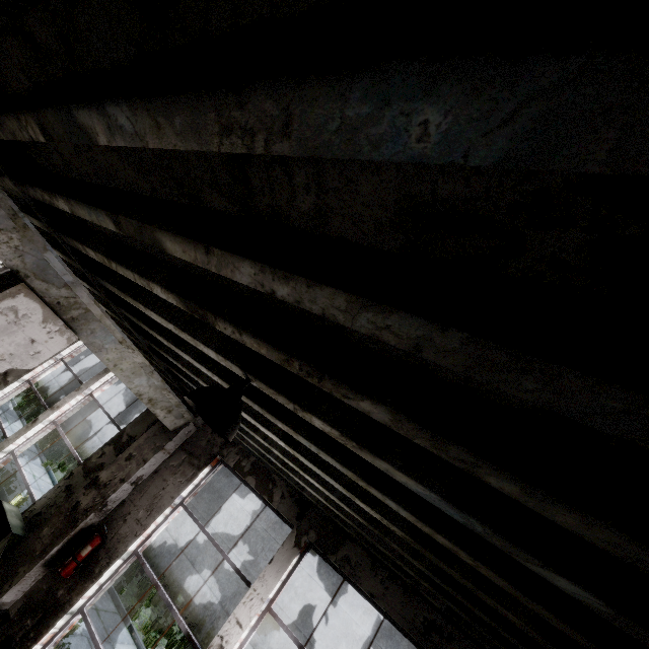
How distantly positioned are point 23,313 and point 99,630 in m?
9.16

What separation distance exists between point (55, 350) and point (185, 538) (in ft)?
45.0

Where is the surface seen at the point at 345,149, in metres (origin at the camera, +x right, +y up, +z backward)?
(0.04, 0.36, -0.66)

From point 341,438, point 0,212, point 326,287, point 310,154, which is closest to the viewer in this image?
point 310,154

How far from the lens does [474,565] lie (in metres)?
1.76

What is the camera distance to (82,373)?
22.7 metres

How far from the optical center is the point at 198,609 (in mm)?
11953

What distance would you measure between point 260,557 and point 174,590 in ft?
11.2

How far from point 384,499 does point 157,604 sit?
13925 millimetres

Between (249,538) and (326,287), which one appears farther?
(249,538)

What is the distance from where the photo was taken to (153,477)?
5.20m

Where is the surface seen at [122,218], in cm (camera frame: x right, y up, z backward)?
(-115, 60, -184)

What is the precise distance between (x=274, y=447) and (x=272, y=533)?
1236cm

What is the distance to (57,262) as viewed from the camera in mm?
3398

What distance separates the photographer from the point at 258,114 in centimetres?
75

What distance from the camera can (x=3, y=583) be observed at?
423 cm

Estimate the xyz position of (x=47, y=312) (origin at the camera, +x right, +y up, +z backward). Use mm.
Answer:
(-3001, 126, -3512)

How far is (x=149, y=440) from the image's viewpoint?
17.8 ft

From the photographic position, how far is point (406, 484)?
164 cm

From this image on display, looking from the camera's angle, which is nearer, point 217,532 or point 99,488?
point 99,488

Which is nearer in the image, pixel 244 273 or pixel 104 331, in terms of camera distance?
pixel 244 273

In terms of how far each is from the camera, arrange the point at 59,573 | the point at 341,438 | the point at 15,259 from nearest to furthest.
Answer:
the point at 341,438 → the point at 15,259 → the point at 59,573

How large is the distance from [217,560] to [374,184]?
1623 centimetres
